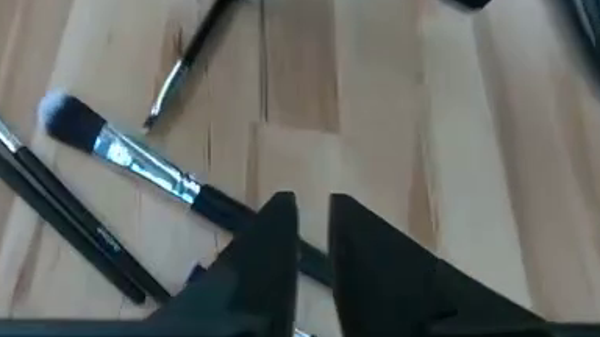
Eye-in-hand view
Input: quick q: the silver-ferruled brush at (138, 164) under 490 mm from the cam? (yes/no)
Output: yes
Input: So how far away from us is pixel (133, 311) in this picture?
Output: around 184 mm
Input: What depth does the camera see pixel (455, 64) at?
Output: around 286 mm
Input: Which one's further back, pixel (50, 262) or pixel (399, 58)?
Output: pixel (399, 58)
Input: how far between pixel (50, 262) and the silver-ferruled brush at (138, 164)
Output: around 50 mm
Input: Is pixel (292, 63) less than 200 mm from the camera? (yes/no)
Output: no
